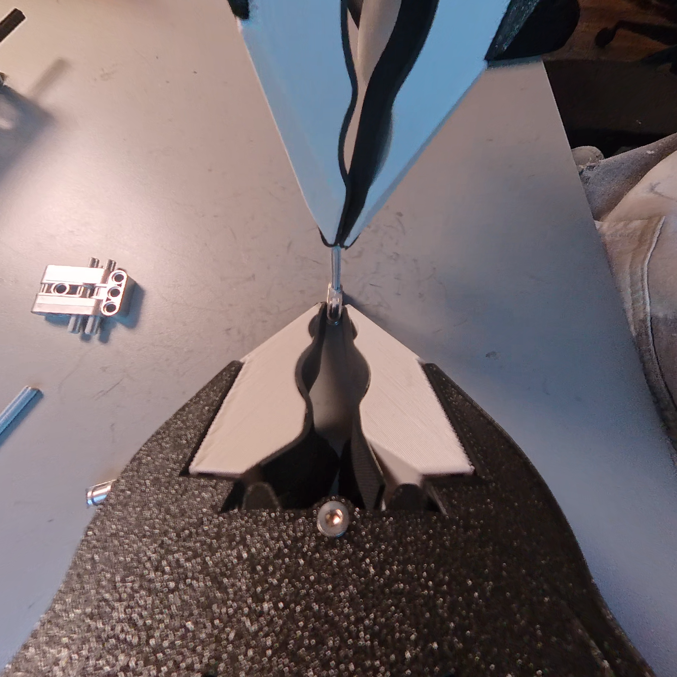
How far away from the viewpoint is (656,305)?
0.153 metres

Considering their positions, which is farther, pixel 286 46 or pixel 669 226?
pixel 669 226

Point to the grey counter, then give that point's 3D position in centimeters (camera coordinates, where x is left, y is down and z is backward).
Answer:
(165, 183), at (10.1, -9.0, -16.6)

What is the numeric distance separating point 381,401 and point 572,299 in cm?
16.2

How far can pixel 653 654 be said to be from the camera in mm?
126

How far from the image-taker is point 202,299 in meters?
0.150

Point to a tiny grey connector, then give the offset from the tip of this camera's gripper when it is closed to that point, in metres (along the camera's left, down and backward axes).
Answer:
(334, 297), offset (0.002, -0.007, 0.004)

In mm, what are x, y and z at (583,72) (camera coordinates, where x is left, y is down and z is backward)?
(-246, -267, -285)

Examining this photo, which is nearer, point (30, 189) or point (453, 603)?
point (453, 603)

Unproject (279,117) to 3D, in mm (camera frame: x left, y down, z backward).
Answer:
(15, -57, -73)

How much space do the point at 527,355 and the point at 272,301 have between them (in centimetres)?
14.5

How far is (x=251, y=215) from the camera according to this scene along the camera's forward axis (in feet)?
0.544

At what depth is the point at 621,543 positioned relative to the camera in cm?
13.7

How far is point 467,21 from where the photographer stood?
0.210ft

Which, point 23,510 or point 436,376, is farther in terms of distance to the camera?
point 23,510

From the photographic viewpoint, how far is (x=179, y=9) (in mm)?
203

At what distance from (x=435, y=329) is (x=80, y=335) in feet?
0.595

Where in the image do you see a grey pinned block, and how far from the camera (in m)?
(82,294), 0.138 m

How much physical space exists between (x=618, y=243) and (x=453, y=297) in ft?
0.386

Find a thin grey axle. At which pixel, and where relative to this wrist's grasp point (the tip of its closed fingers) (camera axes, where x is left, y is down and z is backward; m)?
[336,267], offset (0.001, -0.024, -0.001)

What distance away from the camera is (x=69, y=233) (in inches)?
5.97
